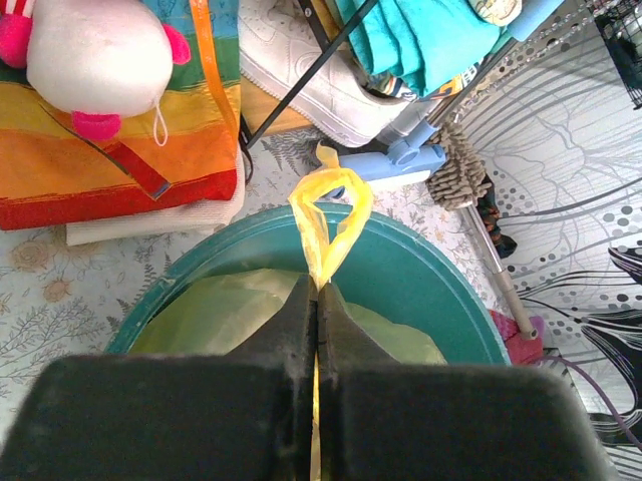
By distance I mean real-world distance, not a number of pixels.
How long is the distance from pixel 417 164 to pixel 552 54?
0.318 meters

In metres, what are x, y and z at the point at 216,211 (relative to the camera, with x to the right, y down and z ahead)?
(-0.111, -0.038, 0.418)

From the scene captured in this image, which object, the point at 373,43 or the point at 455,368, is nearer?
the point at 455,368

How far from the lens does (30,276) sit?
0.349 meters

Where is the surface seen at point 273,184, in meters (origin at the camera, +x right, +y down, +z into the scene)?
(-0.062, -0.084, 0.520)

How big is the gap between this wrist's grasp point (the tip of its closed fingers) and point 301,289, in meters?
0.020

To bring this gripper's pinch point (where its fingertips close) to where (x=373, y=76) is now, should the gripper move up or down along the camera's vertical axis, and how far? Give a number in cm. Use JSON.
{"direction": "up", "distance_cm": 18.0}

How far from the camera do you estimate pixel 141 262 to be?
1.323ft

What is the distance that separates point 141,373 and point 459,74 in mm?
451

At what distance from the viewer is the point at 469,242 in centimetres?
72.6

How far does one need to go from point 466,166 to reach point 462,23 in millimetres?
340

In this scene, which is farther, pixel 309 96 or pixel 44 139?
pixel 309 96

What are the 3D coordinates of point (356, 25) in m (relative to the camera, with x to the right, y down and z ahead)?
(0.031, -0.188, 0.327)

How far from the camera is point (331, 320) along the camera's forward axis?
4.00 inches

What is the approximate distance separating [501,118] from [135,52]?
2.154ft

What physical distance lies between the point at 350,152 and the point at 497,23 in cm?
26.3

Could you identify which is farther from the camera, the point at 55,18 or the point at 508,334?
the point at 508,334

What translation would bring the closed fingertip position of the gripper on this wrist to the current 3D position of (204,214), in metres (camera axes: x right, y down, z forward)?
(-0.120, -0.050, 0.260)

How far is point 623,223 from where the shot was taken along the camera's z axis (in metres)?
0.636

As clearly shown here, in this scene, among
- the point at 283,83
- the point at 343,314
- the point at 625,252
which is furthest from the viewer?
the point at 625,252

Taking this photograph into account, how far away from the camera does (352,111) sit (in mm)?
497

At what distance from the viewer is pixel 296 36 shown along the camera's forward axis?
0.466 m

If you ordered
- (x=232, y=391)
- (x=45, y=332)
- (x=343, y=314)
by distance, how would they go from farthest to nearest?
1. (x=45, y=332)
2. (x=343, y=314)
3. (x=232, y=391)

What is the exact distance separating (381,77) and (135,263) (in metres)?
0.309

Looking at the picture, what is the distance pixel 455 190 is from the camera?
0.673 meters

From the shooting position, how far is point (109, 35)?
326 millimetres

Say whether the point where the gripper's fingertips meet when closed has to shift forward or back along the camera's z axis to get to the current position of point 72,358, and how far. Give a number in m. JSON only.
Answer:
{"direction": "back", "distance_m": 0.115}
